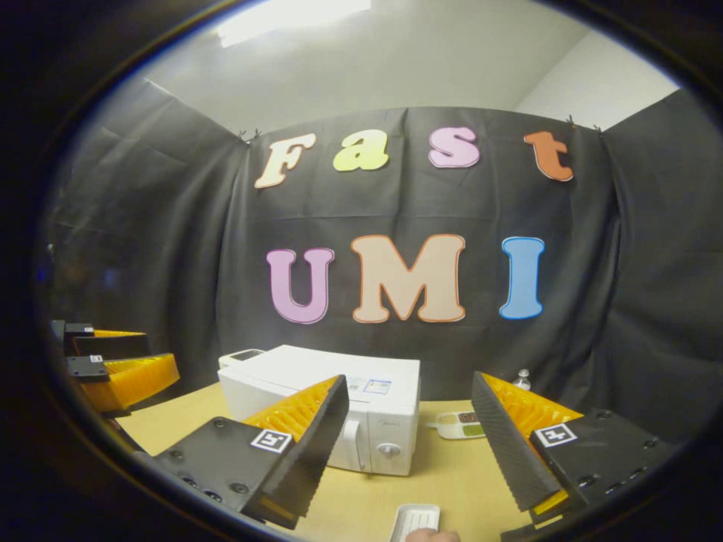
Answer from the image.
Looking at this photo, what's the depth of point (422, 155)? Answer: About 73.7 centimeters
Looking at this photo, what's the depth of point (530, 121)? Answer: About 61.3 centimeters
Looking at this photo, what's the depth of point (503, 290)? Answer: About 64.8 centimeters
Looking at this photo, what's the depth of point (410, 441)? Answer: About 30.9 centimeters
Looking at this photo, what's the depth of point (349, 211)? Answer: About 79.7 centimeters
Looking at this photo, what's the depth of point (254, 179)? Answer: About 92.0 centimeters
